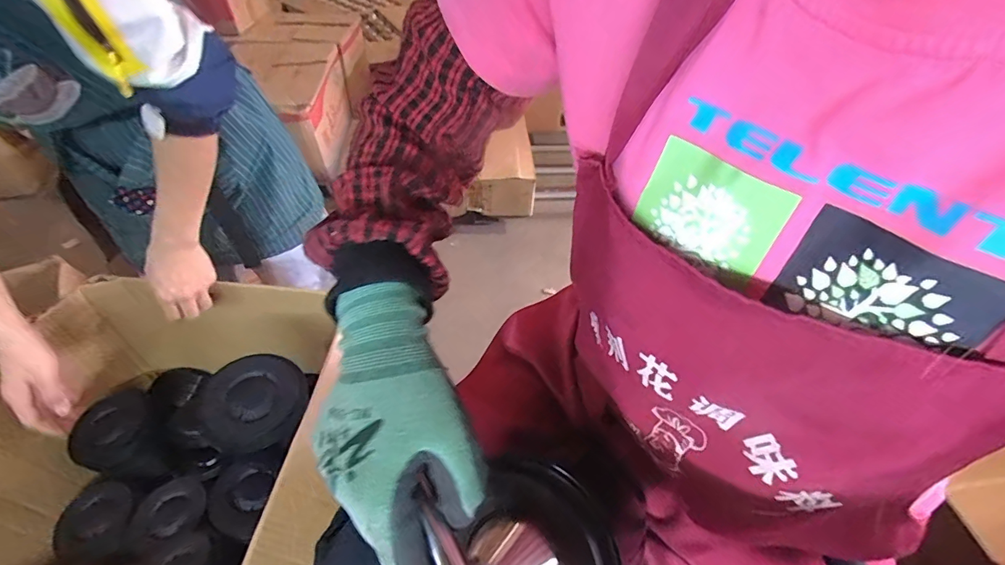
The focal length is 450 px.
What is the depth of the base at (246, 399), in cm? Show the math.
Opposite edges: (197, 399), (308, 399)
True size ≈ 14.4 cm
Apparent size = 308 − 197 = 111 px
Distance from the camera = focal length × true size / apparent size = 450 × 14.4 / 111 = 58.4 cm
